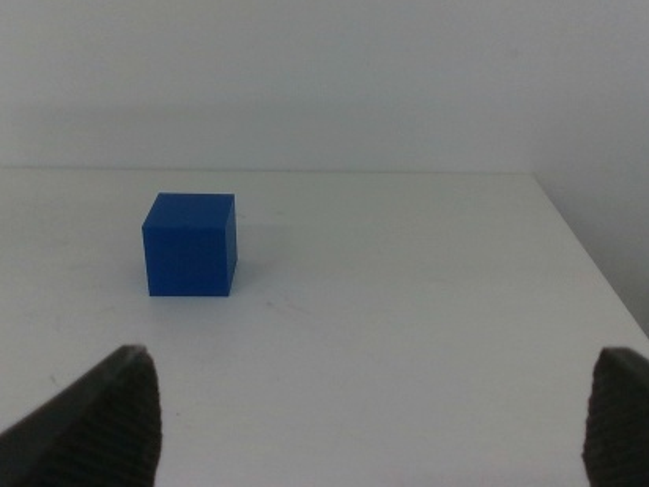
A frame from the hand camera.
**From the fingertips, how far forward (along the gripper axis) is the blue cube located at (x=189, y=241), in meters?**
0.309 m

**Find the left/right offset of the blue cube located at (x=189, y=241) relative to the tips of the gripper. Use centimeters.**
left 10.2 cm

